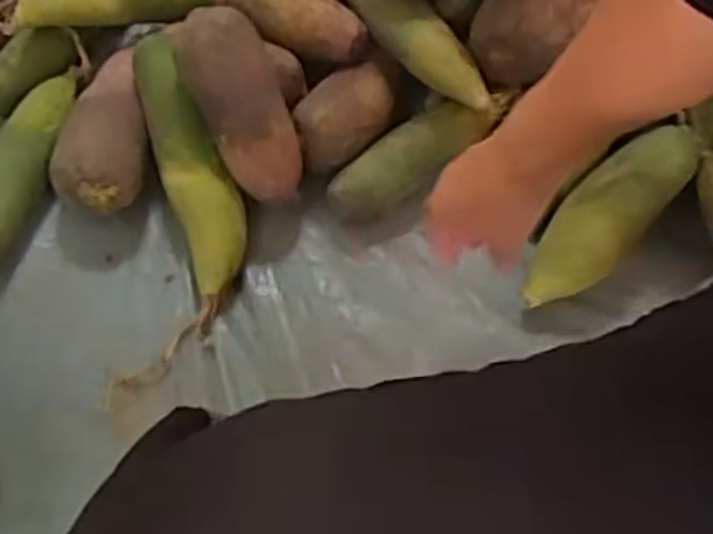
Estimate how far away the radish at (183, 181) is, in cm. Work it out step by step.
Edge pixels: (147, 35), (219, 308)
True size ≈ 22.7 cm
Size in the image = √((219 − 147)² + (308 − 35)²) = 282 px
Focal length ≈ 870 px
Distance from the camera = focal length × true size ÷ size in the image = 870 × 22.7 ÷ 282 = 70.0 cm
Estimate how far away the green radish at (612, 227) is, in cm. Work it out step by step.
Edge pixels: (688, 127), (526, 305)
True size ≈ 18.6 cm
Size in the image = √((688 − 526)² + (305 − 127)²) = 241 px
Distance from the camera = focal length × true size ÷ size in the image = 870 × 18.6 ÷ 241 = 67.1 cm
